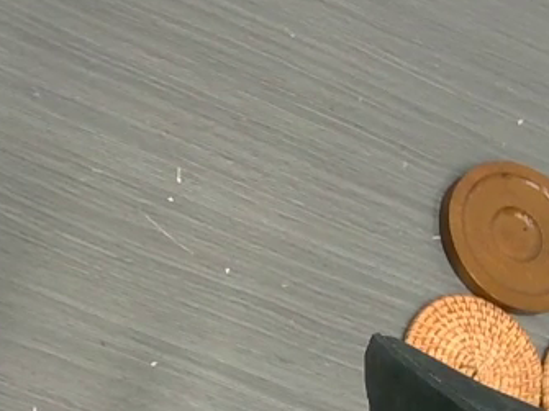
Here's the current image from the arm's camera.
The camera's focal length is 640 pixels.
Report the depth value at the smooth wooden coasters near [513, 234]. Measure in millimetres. 465 mm
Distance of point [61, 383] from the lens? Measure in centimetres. 32.5 cm
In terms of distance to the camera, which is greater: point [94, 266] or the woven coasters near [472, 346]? the woven coasters near [472, 346]
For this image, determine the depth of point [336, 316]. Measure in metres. 0.397 m
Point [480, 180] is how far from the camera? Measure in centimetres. 46.6 cm
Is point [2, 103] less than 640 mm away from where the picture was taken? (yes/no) yes
